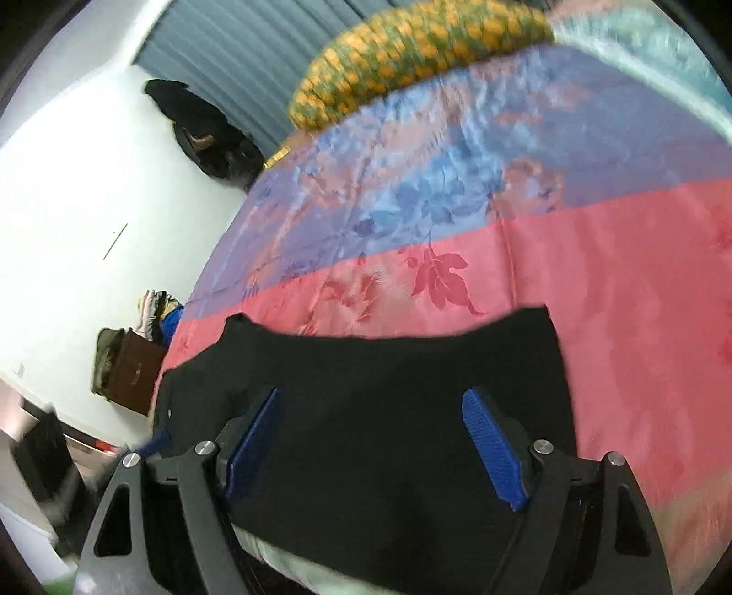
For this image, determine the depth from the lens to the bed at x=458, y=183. 31.4 centimeters
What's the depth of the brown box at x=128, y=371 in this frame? 102.9 centimeters
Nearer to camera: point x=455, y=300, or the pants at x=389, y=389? the pants at x=389, y=389
